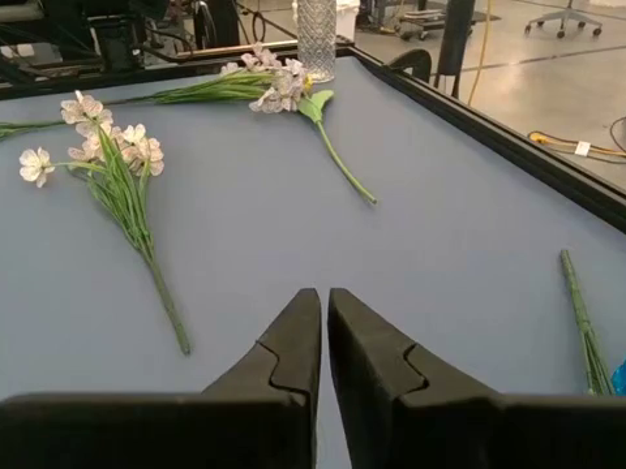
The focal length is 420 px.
which nearer the point at [356, 425] or the point at [551, 306]: point at [356, 425]
which nearer the point at [223, 239] or the point at [567, 41]: point at [223, 239]
which nearer the point at [81, 153] or the point at [583, 295]: point at [583, 295]
